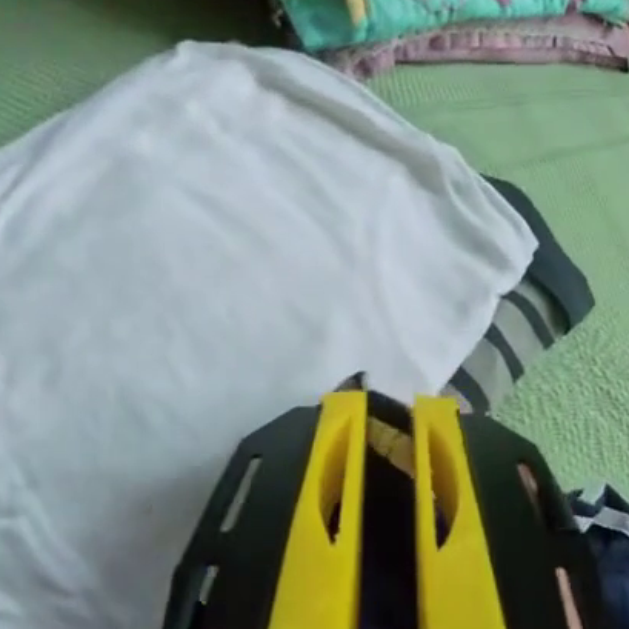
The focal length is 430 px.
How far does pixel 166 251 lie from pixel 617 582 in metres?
0.298

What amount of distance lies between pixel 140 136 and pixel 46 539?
0.207m

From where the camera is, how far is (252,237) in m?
0.217

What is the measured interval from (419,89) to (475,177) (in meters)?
0.149

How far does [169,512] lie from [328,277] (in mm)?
130

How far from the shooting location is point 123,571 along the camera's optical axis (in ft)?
0.515

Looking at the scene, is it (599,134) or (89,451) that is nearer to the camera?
(89,451)

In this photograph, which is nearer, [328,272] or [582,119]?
[328,272]

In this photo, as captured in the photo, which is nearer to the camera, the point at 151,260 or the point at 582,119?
the point at 151,260

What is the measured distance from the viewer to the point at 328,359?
7.73 inches

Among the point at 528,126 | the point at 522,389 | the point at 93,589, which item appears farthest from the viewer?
the point at 528,126

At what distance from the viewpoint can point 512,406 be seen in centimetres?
22.7

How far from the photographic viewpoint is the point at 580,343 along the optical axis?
25.9 cm

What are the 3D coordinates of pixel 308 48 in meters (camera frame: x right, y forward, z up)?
(-0.012, 0.294, 0.195)

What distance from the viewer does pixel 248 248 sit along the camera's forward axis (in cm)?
21.4

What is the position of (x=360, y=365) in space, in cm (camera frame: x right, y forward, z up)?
(2.1, 19.7, -2.3)

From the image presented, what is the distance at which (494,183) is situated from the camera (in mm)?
275

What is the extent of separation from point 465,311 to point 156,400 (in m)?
0.160

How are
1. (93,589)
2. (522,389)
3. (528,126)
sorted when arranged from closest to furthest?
(93,589)
(522,389)
(528,126)

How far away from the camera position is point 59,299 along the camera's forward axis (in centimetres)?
19.4

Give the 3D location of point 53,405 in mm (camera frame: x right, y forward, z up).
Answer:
(-121, 178, -35)

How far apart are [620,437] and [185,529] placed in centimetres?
27.1

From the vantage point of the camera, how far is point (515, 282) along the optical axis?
0.238 meters
